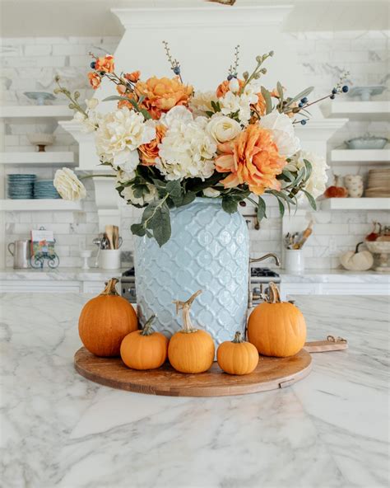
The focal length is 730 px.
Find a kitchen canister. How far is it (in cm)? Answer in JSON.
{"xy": [20, 254], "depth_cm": 419.2}
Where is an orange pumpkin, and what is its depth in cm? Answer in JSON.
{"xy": [190, 344], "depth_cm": 127.6}
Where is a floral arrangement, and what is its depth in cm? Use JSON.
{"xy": [197, 143], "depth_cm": 122.0}
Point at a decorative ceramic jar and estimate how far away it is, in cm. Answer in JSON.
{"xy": [197, 269], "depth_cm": 135.6}
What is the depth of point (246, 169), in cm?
118.9
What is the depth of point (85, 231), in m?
4.352
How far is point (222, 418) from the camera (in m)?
1.156
